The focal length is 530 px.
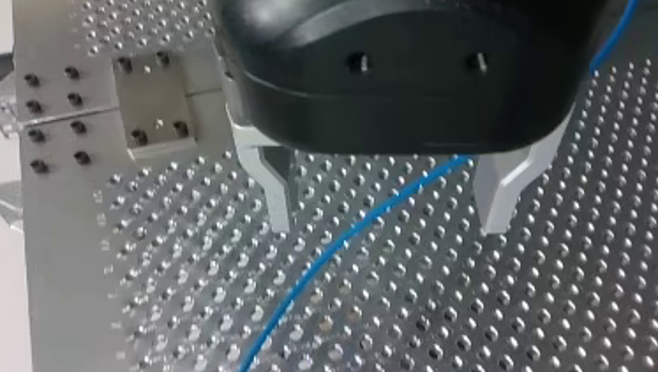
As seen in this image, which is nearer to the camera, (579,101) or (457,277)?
(457,277)

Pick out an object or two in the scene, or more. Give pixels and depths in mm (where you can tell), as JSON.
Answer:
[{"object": "blue cable", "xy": [321, 265]}, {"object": "table", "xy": [586, 319], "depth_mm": 353}]

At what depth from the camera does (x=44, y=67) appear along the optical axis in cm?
45.0

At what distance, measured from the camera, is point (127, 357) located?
32.5cm

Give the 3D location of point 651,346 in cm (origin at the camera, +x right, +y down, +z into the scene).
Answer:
(21.3, 10.6, 34.6)

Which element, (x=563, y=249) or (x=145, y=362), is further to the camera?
(x=563, y=249)

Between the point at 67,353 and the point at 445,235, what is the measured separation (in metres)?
0.255

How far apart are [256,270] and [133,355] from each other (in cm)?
9.0

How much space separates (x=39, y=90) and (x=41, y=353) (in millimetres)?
215

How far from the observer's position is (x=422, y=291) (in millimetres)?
358

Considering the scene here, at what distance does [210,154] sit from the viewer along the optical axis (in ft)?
1.352

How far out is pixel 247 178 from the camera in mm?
401

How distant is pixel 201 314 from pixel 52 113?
8.16 inches

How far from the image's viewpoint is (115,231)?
0.371 meters

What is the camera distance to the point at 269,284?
35.5 centimetres

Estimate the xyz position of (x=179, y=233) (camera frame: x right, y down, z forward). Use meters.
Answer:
(-0.103, 0.033, 0.372)

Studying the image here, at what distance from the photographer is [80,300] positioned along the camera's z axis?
343 millimetres

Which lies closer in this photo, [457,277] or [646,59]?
[457,277]
